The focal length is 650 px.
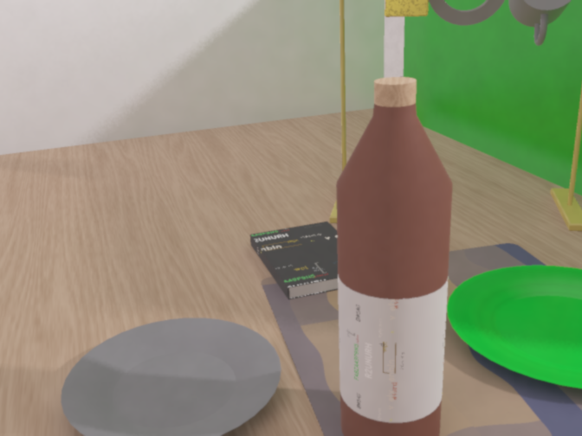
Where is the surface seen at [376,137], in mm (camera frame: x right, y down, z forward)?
(62, -59, 471)

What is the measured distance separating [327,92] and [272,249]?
0.91m

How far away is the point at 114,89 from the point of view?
1.55 metres

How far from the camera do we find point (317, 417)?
602mm

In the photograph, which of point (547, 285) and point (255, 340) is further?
point (547, 285)

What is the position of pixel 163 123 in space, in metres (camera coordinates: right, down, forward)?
(-0.322, -0.239, 1.621)

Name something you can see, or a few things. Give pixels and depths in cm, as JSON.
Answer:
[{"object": "book", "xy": [300, 258], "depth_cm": 88.0}, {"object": "plate", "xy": [562, 325], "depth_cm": 72.3}, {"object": "mug", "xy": [538, 15], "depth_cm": 94.0}, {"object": "bottle", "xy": [392, 272], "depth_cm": 48.1}]

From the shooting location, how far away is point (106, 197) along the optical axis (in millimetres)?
1203

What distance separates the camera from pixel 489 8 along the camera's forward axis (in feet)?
3.04

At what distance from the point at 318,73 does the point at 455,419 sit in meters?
1.25

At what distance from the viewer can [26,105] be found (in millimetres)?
1505

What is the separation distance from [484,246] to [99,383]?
56.6cm

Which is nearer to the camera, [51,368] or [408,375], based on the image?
[408,375]

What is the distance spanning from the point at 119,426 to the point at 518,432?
0.36 metres

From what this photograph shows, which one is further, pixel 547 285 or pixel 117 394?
pixel 547 285

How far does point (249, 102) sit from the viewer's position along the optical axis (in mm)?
1673

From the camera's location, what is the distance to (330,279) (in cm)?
82.3

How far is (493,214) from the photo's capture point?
104.5 cm
